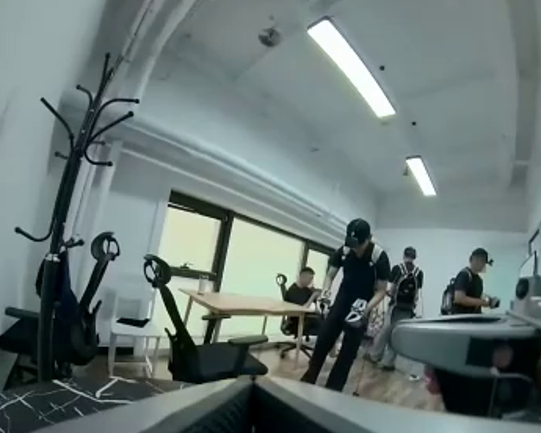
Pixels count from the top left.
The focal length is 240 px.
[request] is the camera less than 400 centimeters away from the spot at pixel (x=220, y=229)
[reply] Yes
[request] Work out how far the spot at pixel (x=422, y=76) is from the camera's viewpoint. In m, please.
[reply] 2.384 meters
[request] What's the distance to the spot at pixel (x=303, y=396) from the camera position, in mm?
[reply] 77 millimeters
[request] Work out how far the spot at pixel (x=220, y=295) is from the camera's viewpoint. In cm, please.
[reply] 244.4 centimeters
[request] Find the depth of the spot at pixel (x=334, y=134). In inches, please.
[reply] 145.0 inches
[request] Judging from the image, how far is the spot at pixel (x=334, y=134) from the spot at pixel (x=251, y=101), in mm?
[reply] 1421 millimeters
